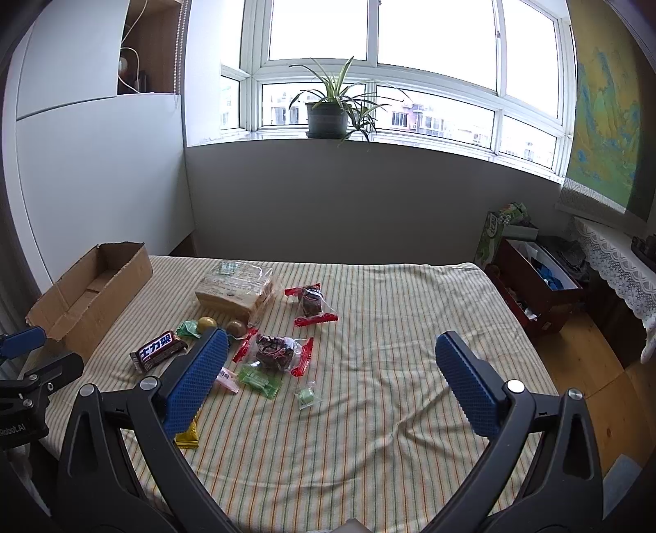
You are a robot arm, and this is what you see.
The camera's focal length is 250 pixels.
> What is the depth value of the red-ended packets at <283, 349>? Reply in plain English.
The distance between the lens and the red-ended packets at <283, 349> is 25.6 centimeters.
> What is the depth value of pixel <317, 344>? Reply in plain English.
The distance between the lens and pixel <317, 344> is 29.6 centimeters.
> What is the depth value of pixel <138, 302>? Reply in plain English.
The distance between the lens and pixel <138, 302> is 32.8 centimeters.
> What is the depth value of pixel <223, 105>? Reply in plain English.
The distance between the lens and pixel <223, 105> is 105.2 centimeters.
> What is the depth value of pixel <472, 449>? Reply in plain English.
The distance between the lens and pixel <472, 449> is 16.4 centimeters.
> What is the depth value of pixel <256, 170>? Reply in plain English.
The distance between the lens and pixel <256, 170> is 76.1 centimeters.
